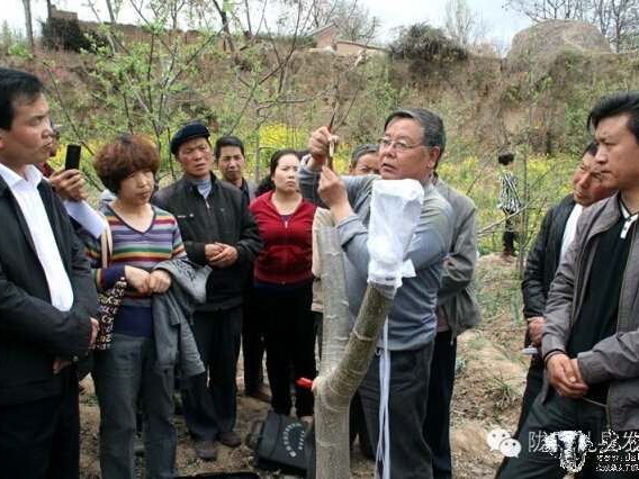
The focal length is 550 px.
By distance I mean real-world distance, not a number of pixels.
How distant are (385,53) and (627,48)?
889 cm

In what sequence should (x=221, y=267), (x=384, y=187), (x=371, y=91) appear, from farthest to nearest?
(x=371, y=91), (x=221, y=267), (x=384, y=187)

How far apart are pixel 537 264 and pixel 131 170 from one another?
6.96 feet

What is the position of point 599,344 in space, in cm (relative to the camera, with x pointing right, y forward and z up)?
(97, 189, -36)

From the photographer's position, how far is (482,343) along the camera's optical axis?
5.08 m

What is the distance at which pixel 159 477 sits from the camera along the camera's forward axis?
2.73 metres

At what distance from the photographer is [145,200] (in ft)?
8.78

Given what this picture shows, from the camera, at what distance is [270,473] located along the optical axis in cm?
309

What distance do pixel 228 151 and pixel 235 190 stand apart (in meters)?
0.69

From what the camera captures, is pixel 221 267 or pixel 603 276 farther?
pixel 221 267

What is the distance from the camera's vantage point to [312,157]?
2.00 m

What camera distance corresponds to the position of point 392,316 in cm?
211

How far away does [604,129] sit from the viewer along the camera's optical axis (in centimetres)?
195

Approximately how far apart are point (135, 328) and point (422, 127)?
5.18ft

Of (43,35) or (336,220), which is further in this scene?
(43,35)

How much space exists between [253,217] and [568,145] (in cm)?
661

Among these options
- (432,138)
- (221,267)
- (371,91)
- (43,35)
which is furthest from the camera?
(43,35)

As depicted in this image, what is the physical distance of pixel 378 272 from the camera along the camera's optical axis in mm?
1001

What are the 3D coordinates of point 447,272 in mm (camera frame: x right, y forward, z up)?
(636, 2738, -165)

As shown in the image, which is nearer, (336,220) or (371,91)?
(336,220)

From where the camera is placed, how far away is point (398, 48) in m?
20.3

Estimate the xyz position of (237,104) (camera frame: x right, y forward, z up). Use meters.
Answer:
(-0.75, 5.12, 1.25)

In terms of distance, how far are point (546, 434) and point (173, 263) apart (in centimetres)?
177
